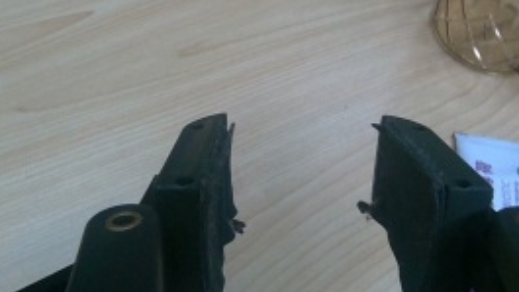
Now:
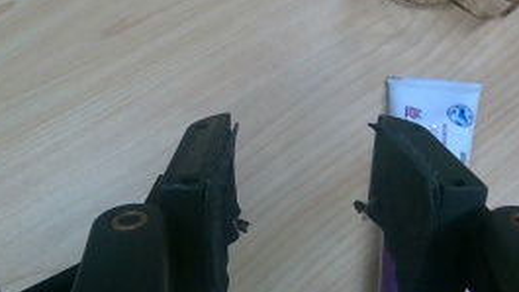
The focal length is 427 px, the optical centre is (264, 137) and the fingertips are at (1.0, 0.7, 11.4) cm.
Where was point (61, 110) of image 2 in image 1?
[129, 120]
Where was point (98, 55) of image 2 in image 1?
[172, 73]
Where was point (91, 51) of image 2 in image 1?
[164, 68]
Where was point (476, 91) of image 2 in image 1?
out of view
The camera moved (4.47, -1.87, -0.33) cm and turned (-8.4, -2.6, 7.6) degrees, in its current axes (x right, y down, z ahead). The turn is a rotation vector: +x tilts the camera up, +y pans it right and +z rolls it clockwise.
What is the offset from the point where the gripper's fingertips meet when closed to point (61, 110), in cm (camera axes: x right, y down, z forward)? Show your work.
In image 1: (129, 120)
Lens distortion: small
Corrected for the turn = (129, 120) rotated by (8.4, 2.6, -7.6) degrees = (143, 74)
Shift in x = 143 − 61 = 82 px
Pixels from centre = 143 − 264 = -121 px
Depth = (focal length × move right − pixels from centre × move ahead) ÷ shift = (427 × 4.47 − (-121) × (-0.33)) ÷ 82 = (1908.69 − 39.93) ÷ 82 = 1868.76 ÷ 82 = 22.8 cm
Right of the camera = (x − centre x) × depth ÷ focal length = (61 − 264) × 22.8 ÷ 427 = -10.8 cm
Down from the camera = (y − centre y) × depth ÷ focal length = (110 − 137) × 22.8 ÷ 427 = -1.4 cm
Offset = (right, down, depth) − fingertips = (-10.8, -1.4, 22.8) − (1.0, 0.7, 11.4) = (-11.8, -2.1, 11.4) cm
Would closing now pinch that exact spot? no
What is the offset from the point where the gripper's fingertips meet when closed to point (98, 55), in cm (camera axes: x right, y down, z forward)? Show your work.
In image 1: (172, 73)
Lens distortion: small
Corrected for the turn = (172, 73) rotated by (8.4, 2.6, -7.6) degrees = (178, 20)
Shift in x = 178 − 98 = 80 px
Pixels from centre = 178 − 264 = -86 px
Depth = (focal length × move right − pixels from centre × move ahead) ÷ shift = (427 × 4.47 − (-86) × (-0.33)) ÷ 80 = (1908.69 − 28.38) ÷ 80 = 1880.31 ÷ 80 = 23.5 cm
Right of the camera = (x − centre x) × depth ÷ focal length = (98 − 264) × 23.5 ÷ 427 = -9.1 cm
Down from the camera = (y − centre y) × depth ÷ focal length = (55 − 137) × 23.5 ÷ 427 = -4.5 cm
Offset = (right, down, depth) − fingertips = (-9.1, -4.5, 23.5) − (1.0, 0.7, 11.4) = (-10.1, -5.2, 12.1) cm
Would closing now pinch that exact spot? no
